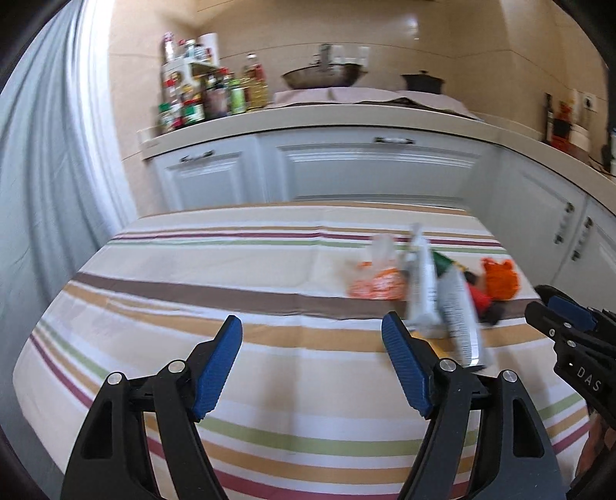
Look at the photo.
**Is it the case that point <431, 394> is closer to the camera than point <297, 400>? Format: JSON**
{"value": true}

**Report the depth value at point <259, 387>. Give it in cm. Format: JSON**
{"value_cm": 15.8}

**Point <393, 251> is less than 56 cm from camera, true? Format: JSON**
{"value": true}

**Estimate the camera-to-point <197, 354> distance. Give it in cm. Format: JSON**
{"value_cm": 8.0}

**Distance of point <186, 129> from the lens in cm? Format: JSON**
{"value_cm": 56.3}

